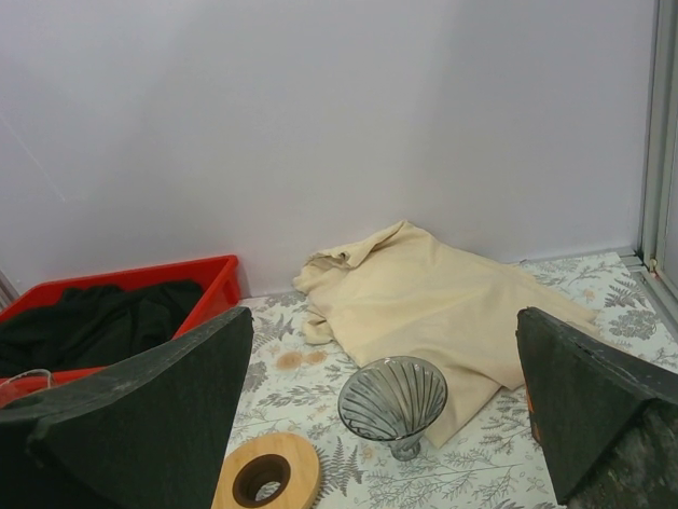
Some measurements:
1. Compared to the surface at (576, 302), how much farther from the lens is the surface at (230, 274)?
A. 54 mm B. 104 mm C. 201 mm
C
